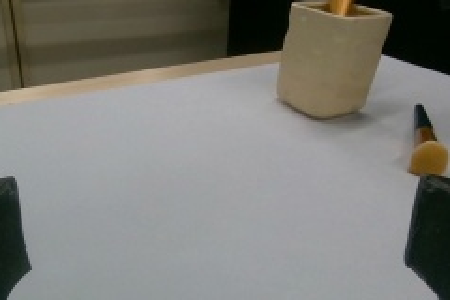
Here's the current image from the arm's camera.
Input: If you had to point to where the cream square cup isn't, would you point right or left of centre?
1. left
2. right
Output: 1. left
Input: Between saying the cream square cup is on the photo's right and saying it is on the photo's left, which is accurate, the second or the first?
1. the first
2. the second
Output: 1. the first
